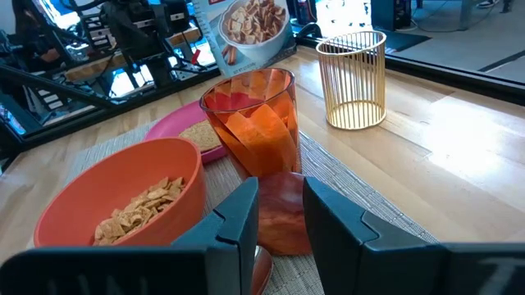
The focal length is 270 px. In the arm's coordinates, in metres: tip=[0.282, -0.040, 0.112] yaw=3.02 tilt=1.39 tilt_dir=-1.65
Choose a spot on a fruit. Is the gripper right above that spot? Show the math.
Fruit: at (278, 208)
Where the gripper would land: below the picture
Offset right in the picture ≈ -0.014 m
Offset up in the picture ≈ 0.061 m
Picture right, in the arm's axes = (cos(yaw), sin(yaw)) = (cos(3.02), sin(3.02)) = (-0.993, 0.121)
Picture up, in the arm's axes = (-sin(yaw), cos(yaw)) = (-0.121, -0.993)
Move = offset right × picture right + offset up × picture up = -0.014 × (-0.993, 0.121) + 0.061 × (-0.121, -0.993) = (0.007, -0.062) m
Target = tip + move = (0.282, -0.040) + (0.007, -0.062) = (0.289, -0.102) m
Length of the move = √(0.007² + (-0.062)²) = 0.062 m
Lined up (within 0.02 m)? 0.062 ≥ 0.02, so no
